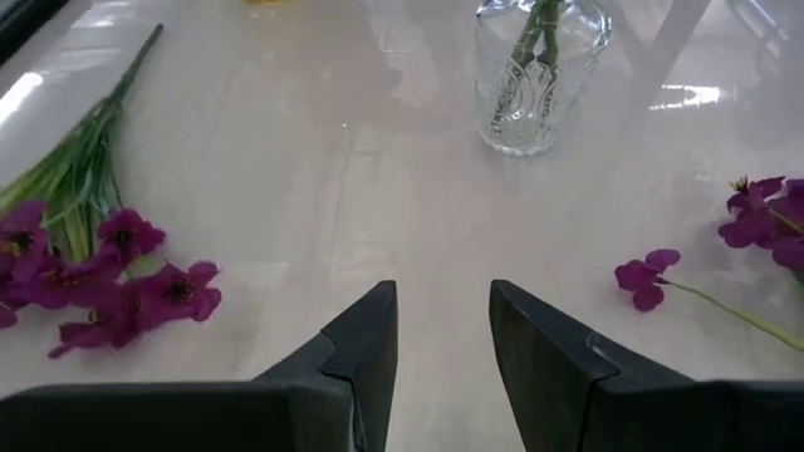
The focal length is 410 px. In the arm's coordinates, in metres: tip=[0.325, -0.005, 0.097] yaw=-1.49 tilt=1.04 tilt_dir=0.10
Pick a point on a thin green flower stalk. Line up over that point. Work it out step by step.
Thin green flower stalk: pixel (68, 181)
Going straight down, the gripper lands at: (434, 406)
Offset right in the picture: about -0.211 m
Offset up in the picture: about 0.117 m
Picture right, in the arm's axes = (cos(yaw), sin(yaw)) = (cos(-1.49), sin(-1.49)) = (0.081, -0.997)
Picture up, in the arm's axes = (-sin(yaw), cos(yaw)) = (0.997, 0.081)
Move = offset right * picture right + offset up * picture up = -0.211 * (0.081, -0.997) + 0.117 * (0.997, 0.081) = (0.100, 0.220) m
New position = tip + move = (0.325, -0.005) + (0.100, 0.220) = (0.425, 0.215) m
Distance to move = sqrt(0.100^2 + 0.220^2) = 0.242 m
Lined up before moving (within 0.02 m)? 0.242 >= 0.02, so no
